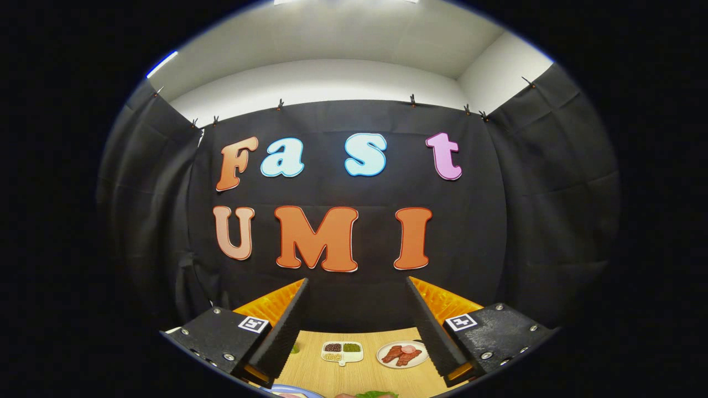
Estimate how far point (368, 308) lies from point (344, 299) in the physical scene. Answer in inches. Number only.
5
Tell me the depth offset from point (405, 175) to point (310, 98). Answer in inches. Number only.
11
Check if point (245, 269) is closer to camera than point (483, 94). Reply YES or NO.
YES.
